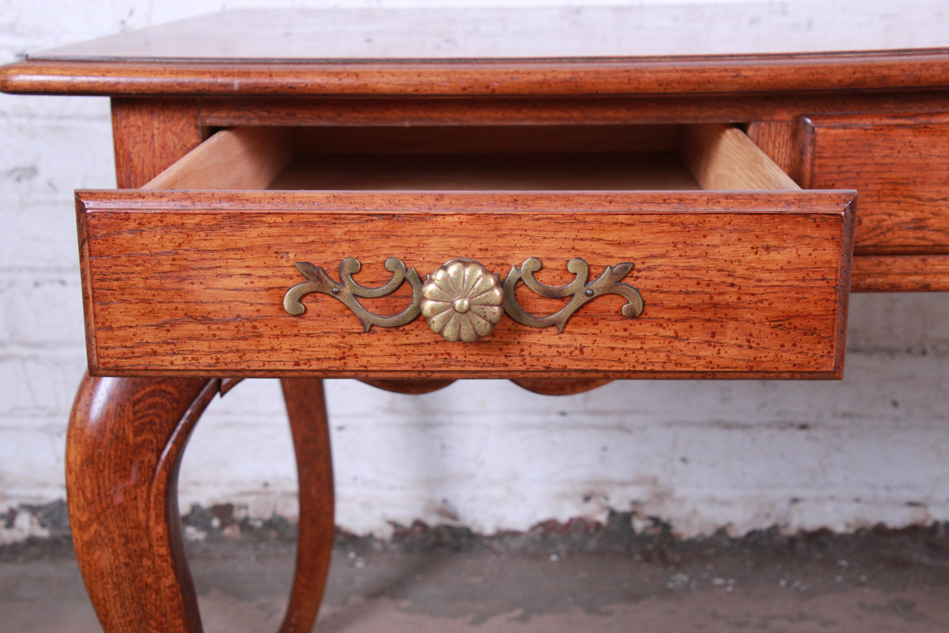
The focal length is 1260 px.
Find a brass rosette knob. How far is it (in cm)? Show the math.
Pixel: (462, 301)
Endpoints: (437, 270), (488, 334)
Size in the image = √((488 - 437)² + (334 - 270)²) = 82 px
True size ≈ 3.9 cm
Depth = focal length · true size / size in the image = 1260 · 3.9 / 82 = 59.9 cm
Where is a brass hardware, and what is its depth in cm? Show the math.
Pixel: (463, 294)
Endpoints: (287, 294), (640, 297)
Size in the image = √((640 - 287)² + (297 - 294)²) = 353 px
True size ≈ 16.9 cm
Depth = focal length · true size / size in the image = 1260 · 16.9 / 353 = 60.3 cm
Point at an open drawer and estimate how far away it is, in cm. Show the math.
Pixel: (486, 211)
Endpoints: (82, 256), (850, 256)
Size in the image = 850 - 82 = 768 px
True size ≈ 37.1 cm
Depth = focal length · true size / size in the image = 1260 · 37.1 / 768 = 60.9 cm
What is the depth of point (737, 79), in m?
0.688
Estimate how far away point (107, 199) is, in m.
0.601
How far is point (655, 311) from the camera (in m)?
0.612
